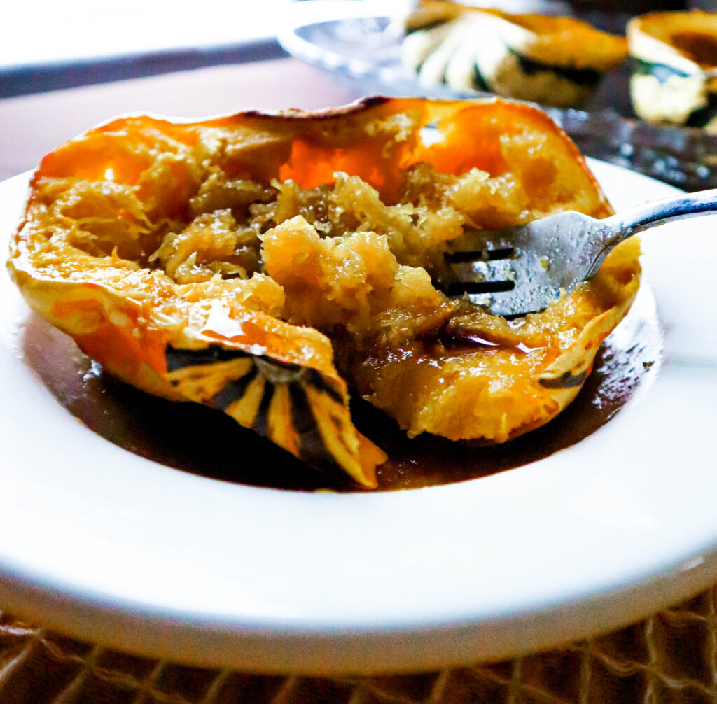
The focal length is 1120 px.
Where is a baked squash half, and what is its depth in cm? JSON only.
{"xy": [318, 269], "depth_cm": 20.9}
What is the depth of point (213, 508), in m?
0.17
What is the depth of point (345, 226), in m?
0.23
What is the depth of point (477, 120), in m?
0.25
